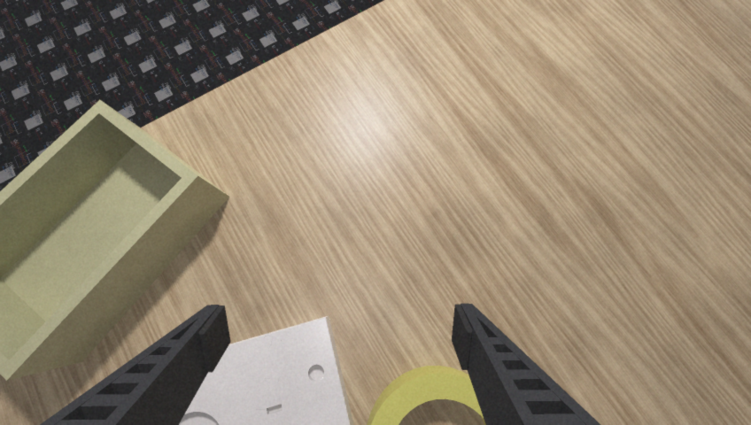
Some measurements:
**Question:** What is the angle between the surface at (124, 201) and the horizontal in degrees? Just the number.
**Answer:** 0

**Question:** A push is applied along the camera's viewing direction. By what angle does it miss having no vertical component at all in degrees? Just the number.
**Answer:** 76

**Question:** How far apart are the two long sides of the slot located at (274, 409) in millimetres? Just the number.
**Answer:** 4

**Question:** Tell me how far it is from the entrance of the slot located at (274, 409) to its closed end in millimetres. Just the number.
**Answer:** 4

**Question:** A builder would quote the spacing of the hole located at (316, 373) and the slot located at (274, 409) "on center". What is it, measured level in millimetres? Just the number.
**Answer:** 37

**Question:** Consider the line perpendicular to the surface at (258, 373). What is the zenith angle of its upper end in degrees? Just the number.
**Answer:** 0

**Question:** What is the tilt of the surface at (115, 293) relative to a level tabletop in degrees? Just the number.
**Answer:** 90

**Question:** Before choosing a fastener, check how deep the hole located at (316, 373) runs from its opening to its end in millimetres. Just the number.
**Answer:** 5

